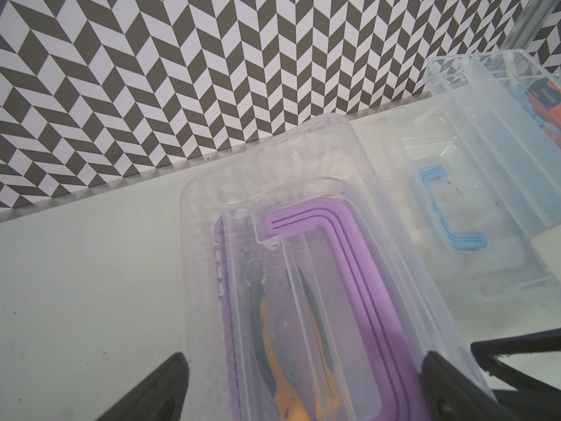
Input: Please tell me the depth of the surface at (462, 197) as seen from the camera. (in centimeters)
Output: 33.8 centimeters
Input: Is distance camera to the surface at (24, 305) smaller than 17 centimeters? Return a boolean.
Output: false
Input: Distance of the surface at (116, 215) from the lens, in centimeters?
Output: 35.5 centimeters
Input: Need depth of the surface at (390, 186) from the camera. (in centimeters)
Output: 36.0 centimeters
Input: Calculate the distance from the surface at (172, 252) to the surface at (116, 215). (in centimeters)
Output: 11.6 centimeters
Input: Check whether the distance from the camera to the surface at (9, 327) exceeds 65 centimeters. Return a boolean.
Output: false
